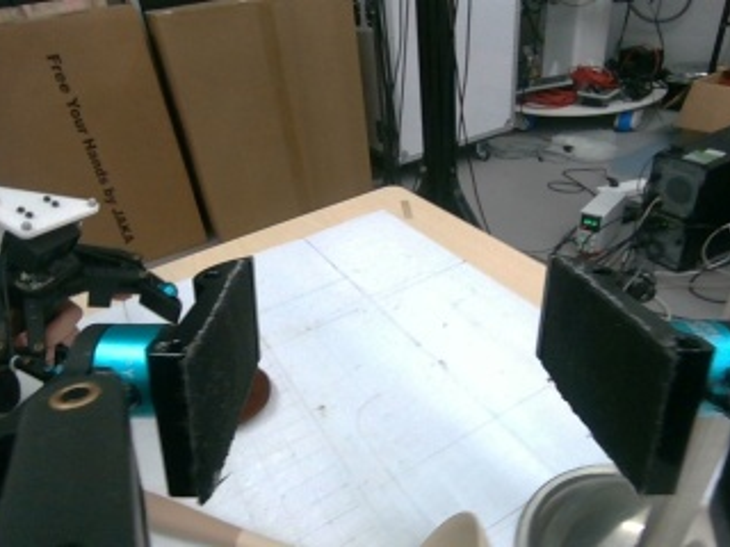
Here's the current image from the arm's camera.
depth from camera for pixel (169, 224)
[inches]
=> About 78.9 in
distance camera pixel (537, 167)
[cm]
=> About 241.8 cm
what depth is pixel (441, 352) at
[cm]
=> About 48.0 cm
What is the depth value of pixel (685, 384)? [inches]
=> About 2.7 in
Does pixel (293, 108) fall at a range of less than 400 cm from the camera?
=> Yes
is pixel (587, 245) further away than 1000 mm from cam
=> Yes
